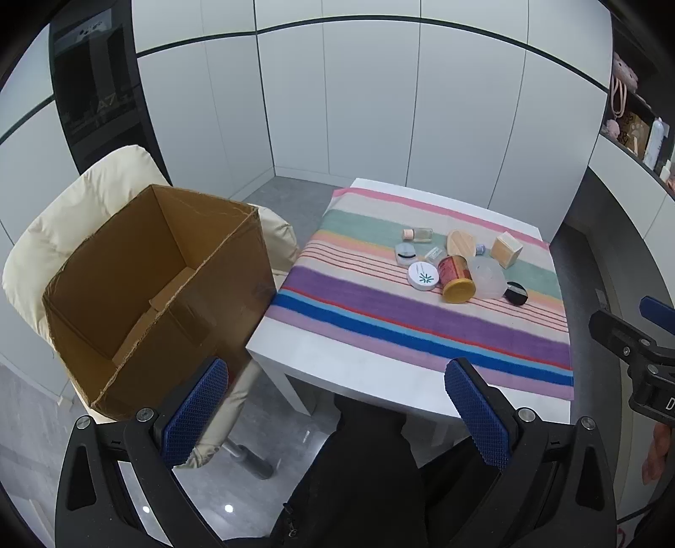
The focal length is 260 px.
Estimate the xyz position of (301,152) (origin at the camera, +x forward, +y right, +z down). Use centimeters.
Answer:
(143.5, -21.0, -81.2)

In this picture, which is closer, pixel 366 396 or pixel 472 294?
pixel 366 396

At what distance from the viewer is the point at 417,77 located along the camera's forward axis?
2.750ft

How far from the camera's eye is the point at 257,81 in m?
1.106

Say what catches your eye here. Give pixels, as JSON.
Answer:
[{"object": "cream chair", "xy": [63, 219]}]

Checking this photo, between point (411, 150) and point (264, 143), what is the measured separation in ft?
2.961

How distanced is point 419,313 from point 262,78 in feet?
5.070

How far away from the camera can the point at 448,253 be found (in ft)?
1.502

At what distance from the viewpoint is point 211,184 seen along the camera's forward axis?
46.74 inches

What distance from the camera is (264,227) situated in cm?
46.3

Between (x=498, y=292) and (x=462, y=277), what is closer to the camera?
(x=462, y=277)

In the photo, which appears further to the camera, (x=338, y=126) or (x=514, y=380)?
(x=338, y=126)

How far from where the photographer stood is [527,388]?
0.963ft

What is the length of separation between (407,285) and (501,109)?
3.391ft

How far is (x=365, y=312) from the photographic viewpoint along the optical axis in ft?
1.305

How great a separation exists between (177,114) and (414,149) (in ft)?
3.761

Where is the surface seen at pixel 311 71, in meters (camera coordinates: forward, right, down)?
(1.001, -0.127, -1.105)

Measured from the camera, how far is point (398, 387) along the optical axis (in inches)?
12.60
